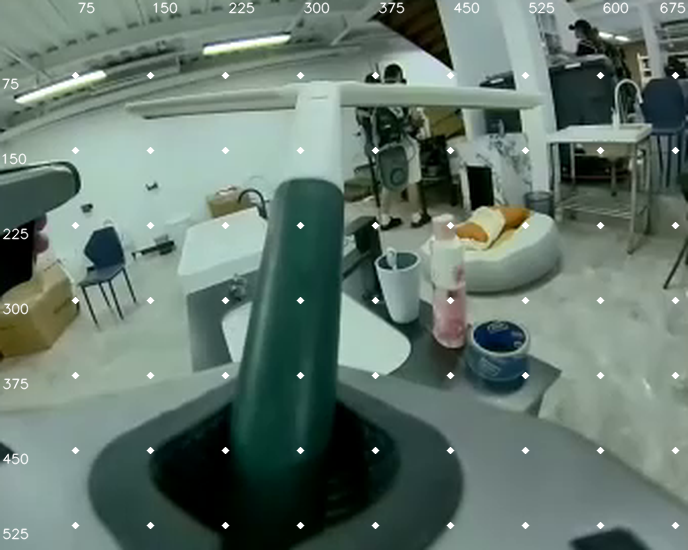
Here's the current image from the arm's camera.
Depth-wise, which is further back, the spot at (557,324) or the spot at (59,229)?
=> spot at (59,229)
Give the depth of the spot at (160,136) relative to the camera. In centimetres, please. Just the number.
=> 382
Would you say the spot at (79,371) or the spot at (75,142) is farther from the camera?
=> spot at (75,142)
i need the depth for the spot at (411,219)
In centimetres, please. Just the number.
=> 340
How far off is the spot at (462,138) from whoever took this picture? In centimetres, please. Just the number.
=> 343
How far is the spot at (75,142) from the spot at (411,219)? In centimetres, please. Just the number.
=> 501
